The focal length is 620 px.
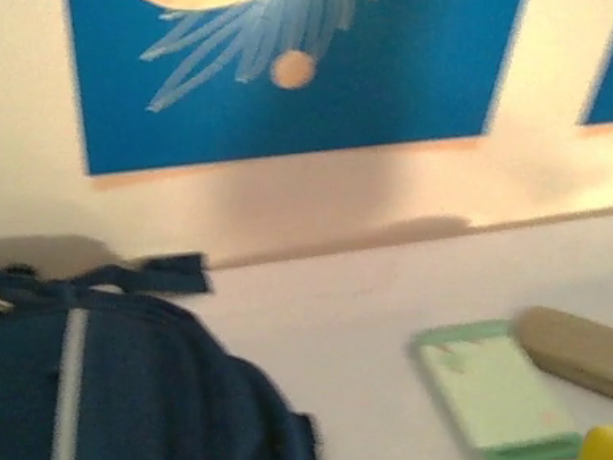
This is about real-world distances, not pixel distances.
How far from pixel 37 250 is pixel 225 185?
0.623 ft

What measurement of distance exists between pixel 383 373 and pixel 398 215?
21.1 centimetres

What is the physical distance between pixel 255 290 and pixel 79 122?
0.786 feet

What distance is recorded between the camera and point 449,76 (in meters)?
0.623

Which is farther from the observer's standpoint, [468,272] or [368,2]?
[468,272]

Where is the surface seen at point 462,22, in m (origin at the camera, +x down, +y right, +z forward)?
(-0.194, 0.145, 0.593)

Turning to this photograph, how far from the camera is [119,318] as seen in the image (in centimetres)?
47.6

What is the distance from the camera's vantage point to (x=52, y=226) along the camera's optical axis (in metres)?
0.563

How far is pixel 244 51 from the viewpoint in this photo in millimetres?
532

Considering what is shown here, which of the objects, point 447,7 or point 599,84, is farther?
point 599,84

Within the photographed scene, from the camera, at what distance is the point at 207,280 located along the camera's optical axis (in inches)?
25.05

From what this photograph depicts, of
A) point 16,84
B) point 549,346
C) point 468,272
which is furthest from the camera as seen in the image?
point 468,272

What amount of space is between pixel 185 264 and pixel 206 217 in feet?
0.183

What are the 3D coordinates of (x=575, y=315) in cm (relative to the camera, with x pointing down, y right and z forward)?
(8.7, 27.3, 65.5)

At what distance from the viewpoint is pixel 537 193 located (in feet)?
2.524

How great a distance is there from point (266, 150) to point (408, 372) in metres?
0.244

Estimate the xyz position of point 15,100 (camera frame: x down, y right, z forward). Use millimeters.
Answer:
(-105, -236, 483)

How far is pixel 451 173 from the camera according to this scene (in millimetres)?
700

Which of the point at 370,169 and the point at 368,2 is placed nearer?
the point at 368,2

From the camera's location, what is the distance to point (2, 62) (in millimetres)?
463

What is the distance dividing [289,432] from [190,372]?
0.083 metres

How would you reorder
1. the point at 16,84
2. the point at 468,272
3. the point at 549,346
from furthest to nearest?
1. the point at 468,272
2. the point at 549,346
3. the point at 16,84

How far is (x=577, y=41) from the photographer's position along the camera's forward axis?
25.79 inches
